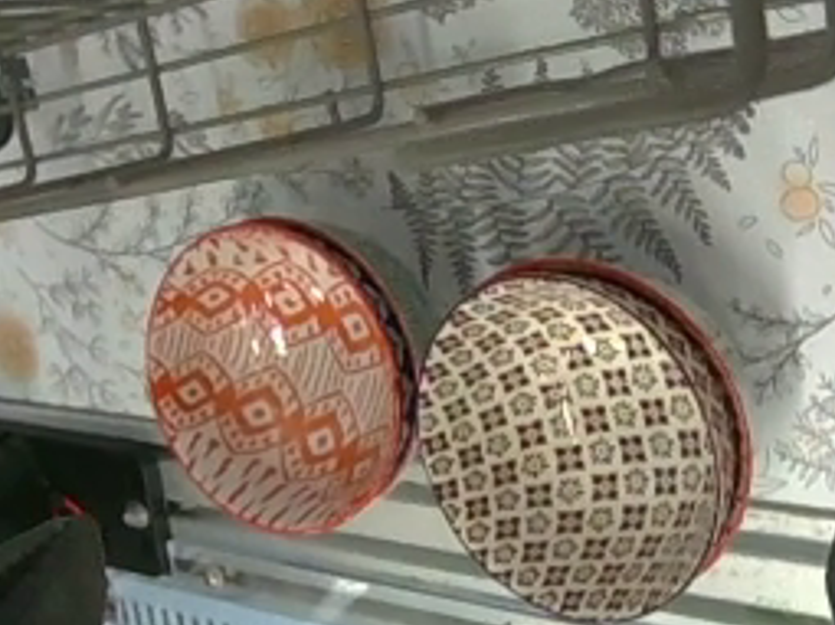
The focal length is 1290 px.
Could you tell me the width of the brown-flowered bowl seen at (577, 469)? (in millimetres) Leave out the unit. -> 115
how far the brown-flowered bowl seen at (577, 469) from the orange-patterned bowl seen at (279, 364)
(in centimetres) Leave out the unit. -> 16.5
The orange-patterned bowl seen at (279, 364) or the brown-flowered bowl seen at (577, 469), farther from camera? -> orange-patterned bowl
